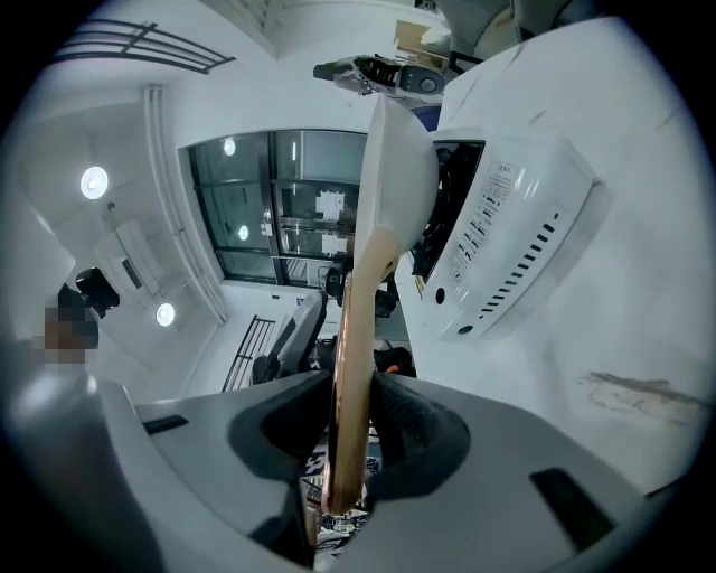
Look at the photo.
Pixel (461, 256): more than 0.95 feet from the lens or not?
no
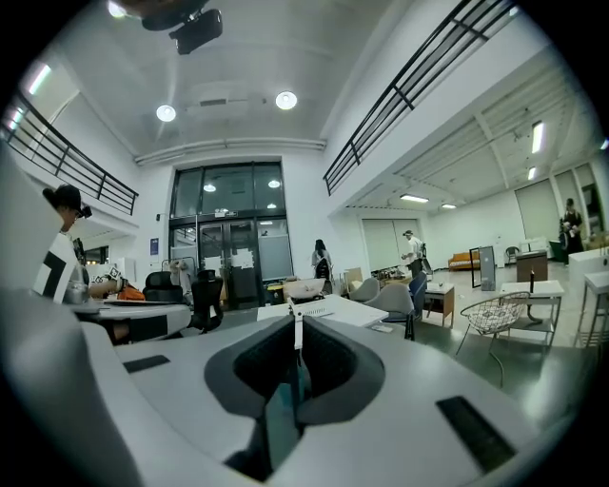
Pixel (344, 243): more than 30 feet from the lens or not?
no
